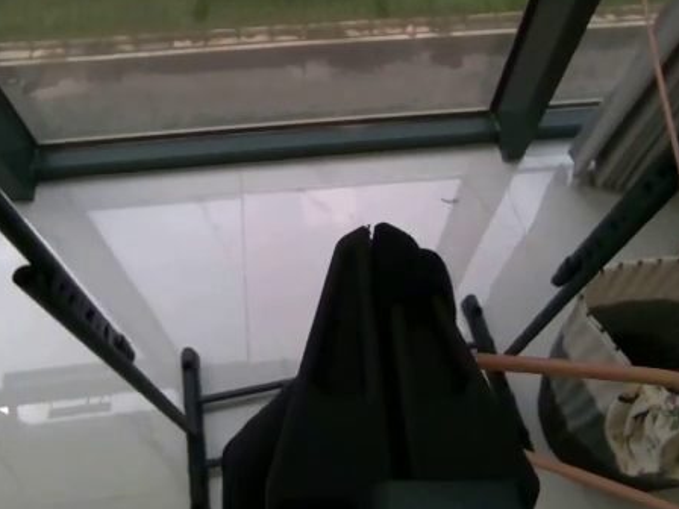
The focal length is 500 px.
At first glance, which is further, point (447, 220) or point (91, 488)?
point (447, 220)

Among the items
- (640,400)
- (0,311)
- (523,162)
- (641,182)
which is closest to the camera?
(641,182)

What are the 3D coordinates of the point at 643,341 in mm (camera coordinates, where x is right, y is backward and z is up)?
(664, -1085, -191)

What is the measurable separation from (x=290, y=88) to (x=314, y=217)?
1.202ft

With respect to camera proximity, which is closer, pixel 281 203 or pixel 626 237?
pixel 626 237

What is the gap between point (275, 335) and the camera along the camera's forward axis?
1.221 m

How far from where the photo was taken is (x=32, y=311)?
1.209m

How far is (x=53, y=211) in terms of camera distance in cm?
136.7

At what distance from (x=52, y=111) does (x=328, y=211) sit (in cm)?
80.6

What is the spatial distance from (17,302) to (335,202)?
2.866 ft

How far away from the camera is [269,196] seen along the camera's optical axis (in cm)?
143.4

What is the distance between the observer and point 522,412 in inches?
45.49

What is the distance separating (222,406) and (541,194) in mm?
1082

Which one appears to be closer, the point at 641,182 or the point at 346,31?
the point at 641,182

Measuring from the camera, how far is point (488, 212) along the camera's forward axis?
144.4cm

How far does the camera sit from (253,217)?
1.395m

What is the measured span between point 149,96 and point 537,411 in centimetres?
127.5

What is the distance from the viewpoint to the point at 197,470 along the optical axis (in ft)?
3.333

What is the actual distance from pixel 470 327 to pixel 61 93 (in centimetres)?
122.4

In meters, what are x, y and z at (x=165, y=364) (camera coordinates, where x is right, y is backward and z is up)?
(-0.413, -1.165, -0.262)

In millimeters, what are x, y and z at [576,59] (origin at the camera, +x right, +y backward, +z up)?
(676, -1412, 555)

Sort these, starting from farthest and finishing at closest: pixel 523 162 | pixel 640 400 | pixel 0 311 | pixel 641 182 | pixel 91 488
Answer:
pixel 523 162 → pixel 0 311 → pixel 91 488 → pixel 640 400 → pixel 641 182

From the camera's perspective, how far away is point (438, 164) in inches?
60.10
